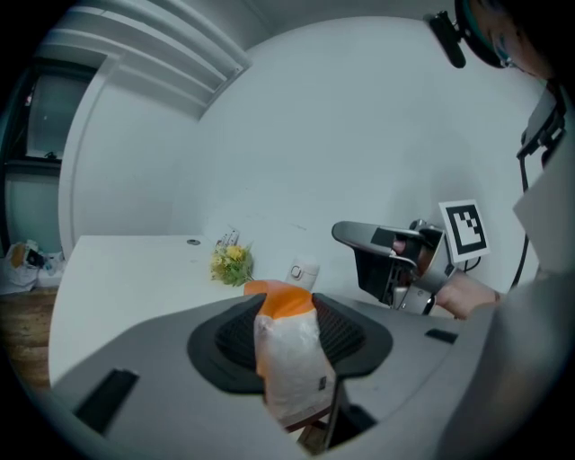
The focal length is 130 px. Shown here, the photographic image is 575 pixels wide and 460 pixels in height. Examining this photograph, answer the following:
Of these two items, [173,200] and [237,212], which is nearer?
[237,212]

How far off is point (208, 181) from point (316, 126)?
0.606m

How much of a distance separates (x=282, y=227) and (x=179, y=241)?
49.9 cm

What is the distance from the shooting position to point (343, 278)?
0.339 m

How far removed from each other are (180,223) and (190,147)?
24.60 inches

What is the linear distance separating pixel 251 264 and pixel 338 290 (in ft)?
1.018

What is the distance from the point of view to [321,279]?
368 mm

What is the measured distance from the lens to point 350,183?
0.336m

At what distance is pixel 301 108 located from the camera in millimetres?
409

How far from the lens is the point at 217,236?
1.935 ft

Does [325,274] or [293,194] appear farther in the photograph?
[293,194]

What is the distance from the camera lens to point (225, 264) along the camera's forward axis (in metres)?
0.410

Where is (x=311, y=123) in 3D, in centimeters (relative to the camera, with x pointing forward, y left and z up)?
(39.1, -7.4, 35.5)

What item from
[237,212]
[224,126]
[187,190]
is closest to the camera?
[237,212]

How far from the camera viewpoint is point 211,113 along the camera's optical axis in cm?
75.2

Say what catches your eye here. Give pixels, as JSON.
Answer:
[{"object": "tissue pack", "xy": [287, 359]}]

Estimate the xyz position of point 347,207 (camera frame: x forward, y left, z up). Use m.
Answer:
(0.340, -0.152, 0.055)

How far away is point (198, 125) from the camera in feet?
2.806
